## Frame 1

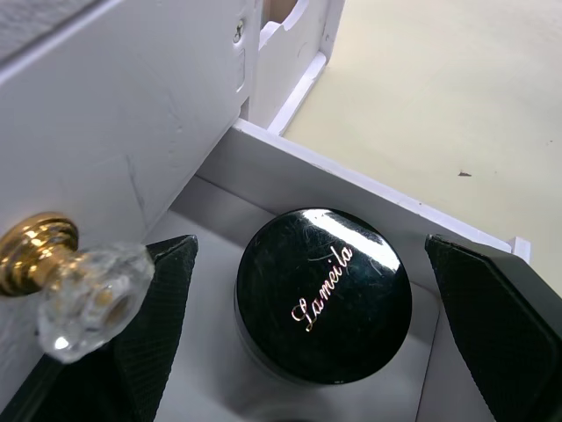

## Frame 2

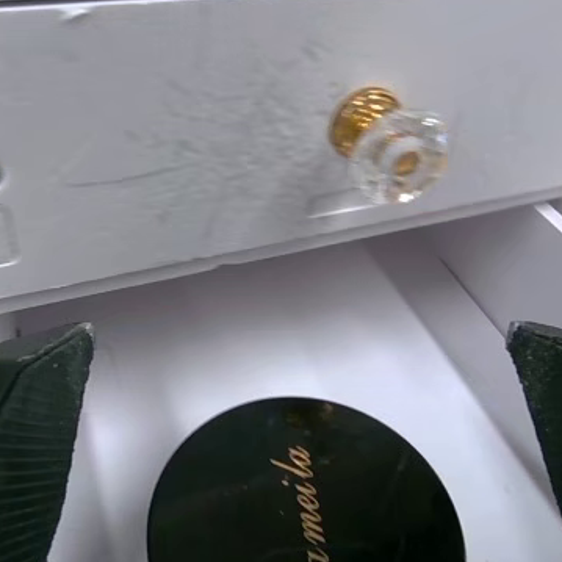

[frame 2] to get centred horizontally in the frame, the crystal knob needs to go left.
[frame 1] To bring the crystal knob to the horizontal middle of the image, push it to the right.
